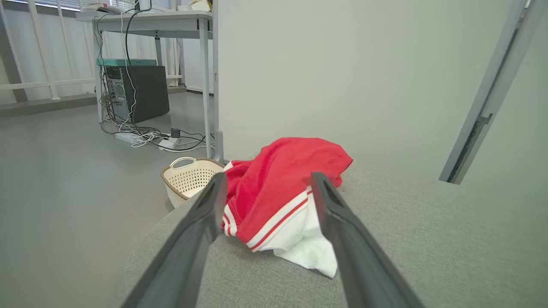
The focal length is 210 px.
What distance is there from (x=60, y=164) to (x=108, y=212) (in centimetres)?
60.5

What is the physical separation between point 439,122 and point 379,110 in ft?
0.641

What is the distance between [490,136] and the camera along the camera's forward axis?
64.7cm

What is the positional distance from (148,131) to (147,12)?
2.537ft

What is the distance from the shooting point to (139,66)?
1541 millimetres

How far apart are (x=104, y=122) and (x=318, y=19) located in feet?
5.889

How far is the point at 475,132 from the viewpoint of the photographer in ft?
2.185

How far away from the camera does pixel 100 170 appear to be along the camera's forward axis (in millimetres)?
1060

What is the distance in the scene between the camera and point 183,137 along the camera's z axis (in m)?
1.494

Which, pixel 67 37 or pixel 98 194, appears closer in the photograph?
pixel 98 194

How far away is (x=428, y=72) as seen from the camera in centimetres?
65.8

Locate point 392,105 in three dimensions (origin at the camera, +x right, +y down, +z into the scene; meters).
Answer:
(0.416, -0.208, 0.732)

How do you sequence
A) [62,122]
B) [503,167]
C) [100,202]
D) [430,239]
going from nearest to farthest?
[430,239]
[503,167]
[100,202]
[62,122]

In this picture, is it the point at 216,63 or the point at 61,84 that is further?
the point at 61,84

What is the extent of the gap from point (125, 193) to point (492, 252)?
3.781 ft

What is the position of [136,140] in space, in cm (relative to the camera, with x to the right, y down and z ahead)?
(-90.7, -15.2, 136.5)

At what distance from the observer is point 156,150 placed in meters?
1.309

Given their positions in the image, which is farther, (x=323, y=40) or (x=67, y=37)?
(x=67, y=37)

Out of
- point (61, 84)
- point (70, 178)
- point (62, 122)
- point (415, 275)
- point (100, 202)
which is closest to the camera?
point (415, 275)

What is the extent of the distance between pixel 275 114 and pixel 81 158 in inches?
44.99

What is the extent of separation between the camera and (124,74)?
1.458m

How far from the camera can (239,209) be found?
0.260 metres

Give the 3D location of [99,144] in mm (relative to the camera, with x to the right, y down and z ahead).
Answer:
(-1130, -127, 1324)
